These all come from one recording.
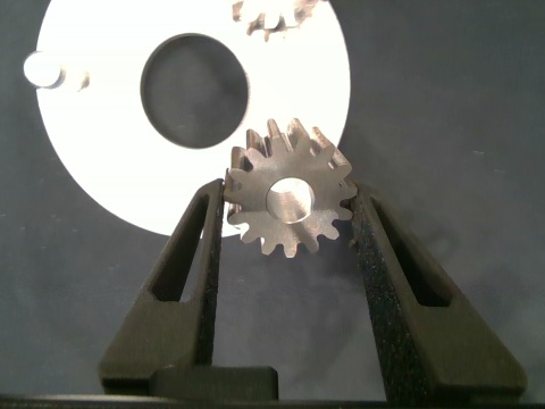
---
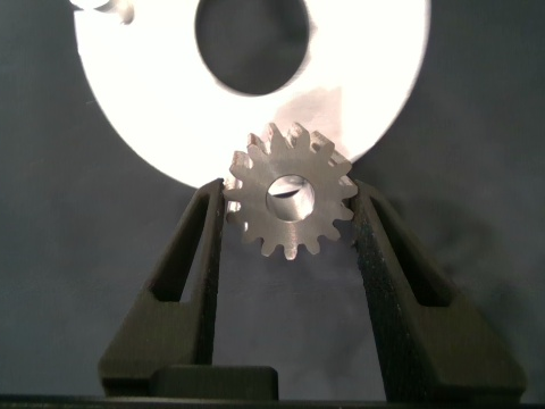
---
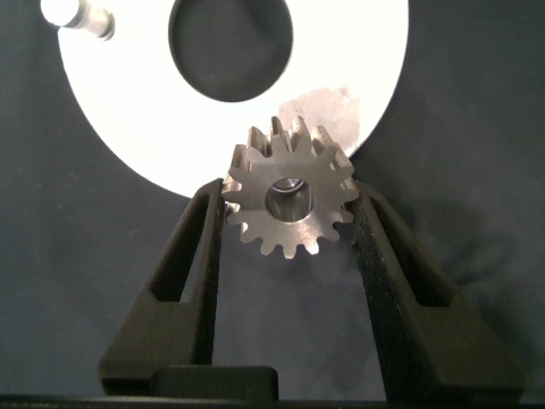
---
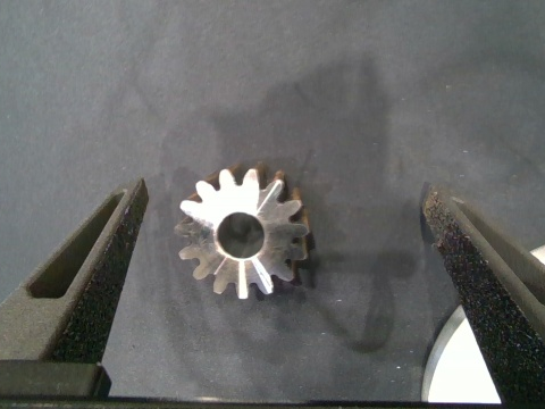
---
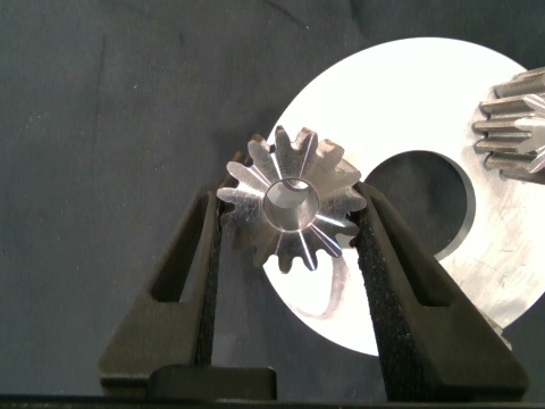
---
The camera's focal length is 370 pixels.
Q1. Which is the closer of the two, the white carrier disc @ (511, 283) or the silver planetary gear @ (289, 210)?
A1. the silver planetary gear

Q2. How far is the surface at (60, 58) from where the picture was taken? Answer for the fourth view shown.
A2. 132 millimetres

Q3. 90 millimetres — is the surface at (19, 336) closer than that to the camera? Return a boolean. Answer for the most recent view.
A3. false

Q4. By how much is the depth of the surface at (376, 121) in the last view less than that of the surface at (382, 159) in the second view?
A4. 23 millimetres

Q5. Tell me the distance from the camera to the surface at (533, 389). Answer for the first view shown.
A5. 233 millimetres

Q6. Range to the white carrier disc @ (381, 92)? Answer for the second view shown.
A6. 154 millimetres

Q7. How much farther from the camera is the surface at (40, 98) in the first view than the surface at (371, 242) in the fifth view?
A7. 55 millimetres

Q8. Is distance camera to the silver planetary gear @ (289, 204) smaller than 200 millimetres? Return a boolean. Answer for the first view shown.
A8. true

